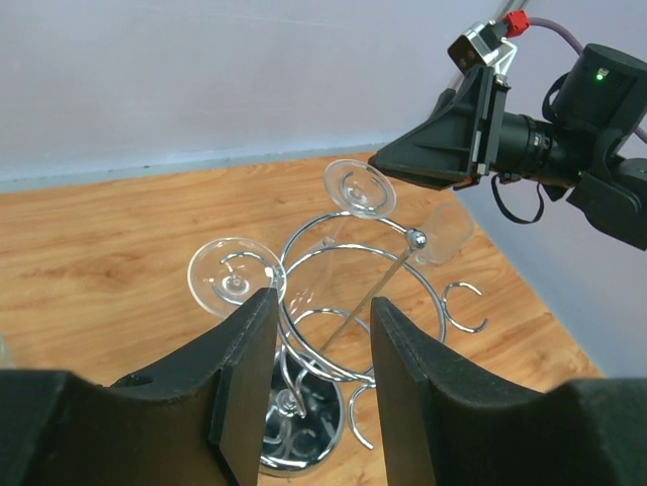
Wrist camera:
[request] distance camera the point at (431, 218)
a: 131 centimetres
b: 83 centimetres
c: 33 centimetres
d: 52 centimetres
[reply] b
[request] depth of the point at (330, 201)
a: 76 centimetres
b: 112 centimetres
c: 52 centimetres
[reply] a
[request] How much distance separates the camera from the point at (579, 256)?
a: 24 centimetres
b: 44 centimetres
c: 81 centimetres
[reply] c
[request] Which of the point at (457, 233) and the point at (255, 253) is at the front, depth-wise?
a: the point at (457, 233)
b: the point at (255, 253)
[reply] b
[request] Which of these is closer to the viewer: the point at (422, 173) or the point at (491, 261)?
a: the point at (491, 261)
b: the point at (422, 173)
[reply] b
